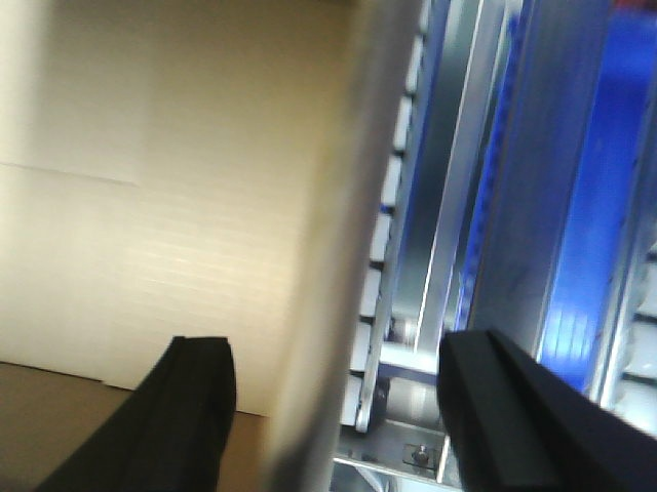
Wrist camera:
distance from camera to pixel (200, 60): 317 millimetres.
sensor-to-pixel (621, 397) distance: 276 millimetres.
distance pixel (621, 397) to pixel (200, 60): 312 millimetres.
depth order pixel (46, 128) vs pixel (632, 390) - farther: Pixel (46, 128).
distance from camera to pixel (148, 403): 89 millimetres.
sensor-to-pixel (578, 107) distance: 276 millimetres.
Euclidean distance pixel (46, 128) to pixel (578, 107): 316 millimetres.
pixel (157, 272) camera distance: 316 millimetres.
